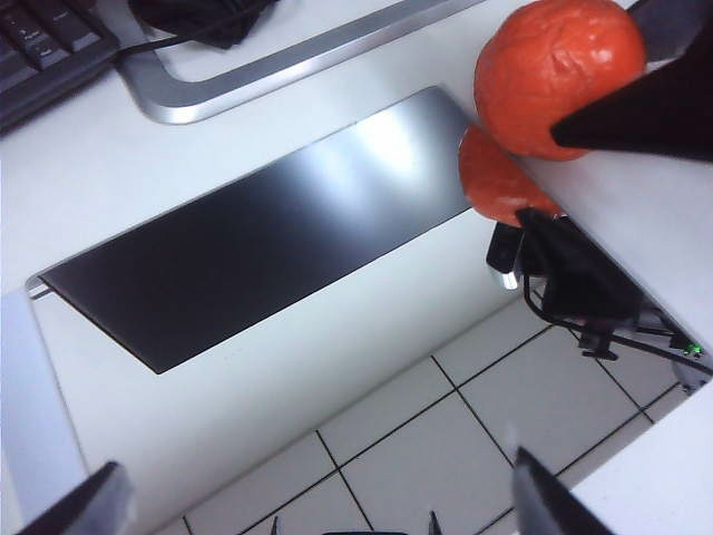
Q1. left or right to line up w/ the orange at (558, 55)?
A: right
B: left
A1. A

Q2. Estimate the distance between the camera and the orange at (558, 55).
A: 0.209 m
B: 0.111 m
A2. A

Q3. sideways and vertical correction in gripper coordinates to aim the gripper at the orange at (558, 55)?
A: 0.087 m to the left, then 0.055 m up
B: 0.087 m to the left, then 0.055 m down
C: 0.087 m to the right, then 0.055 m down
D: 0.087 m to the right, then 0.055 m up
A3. D

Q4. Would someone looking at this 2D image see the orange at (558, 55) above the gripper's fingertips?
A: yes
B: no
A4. A

